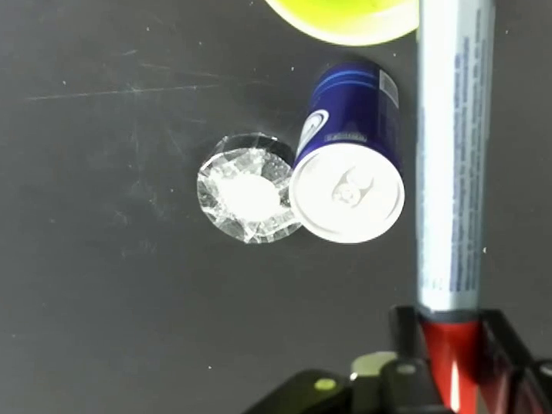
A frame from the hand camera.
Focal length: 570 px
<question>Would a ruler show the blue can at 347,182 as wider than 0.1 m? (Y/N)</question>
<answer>N</answer>
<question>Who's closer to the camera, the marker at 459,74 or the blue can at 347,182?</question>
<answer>The marker.</answer>
